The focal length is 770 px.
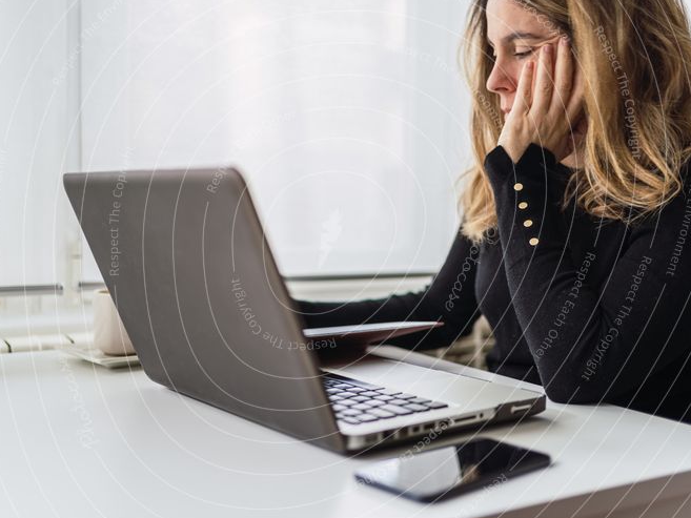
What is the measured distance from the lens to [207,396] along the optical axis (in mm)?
704

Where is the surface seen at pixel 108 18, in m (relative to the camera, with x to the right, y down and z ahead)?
(-0.36, -0.37, 1.17)

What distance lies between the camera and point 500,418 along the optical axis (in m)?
0.64

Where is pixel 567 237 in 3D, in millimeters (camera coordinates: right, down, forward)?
(249, -24, 876)

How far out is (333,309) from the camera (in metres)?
1.05

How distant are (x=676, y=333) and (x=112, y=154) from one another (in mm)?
840

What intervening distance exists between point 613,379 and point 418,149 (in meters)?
0.84

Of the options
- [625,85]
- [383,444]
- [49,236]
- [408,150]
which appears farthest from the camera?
[408,150]

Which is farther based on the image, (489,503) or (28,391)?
(28,391)

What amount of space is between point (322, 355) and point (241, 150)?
1.88ft

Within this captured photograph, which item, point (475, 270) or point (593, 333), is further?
point (475, 270)

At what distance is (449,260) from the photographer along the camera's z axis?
1175mm

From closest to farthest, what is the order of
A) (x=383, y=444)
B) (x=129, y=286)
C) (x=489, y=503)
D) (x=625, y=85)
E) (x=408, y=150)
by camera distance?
1. (x=489, y=503)
2. (x=383, y=444)
3. (x=129, y=286)
4. (x=625, y=85)
5. (x=408, y=150)

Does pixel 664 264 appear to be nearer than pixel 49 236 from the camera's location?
Yes

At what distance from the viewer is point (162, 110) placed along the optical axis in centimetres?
123

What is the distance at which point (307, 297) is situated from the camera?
1.38 metres

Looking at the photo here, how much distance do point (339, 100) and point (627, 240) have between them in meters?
0.68

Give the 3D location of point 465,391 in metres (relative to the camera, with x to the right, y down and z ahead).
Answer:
(0.11, 0.12, 0.69)

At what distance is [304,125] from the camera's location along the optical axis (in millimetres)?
1389

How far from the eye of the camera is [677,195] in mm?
824

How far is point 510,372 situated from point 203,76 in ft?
2.23

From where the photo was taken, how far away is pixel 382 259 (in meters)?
1.49

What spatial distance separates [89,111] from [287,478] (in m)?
0.82
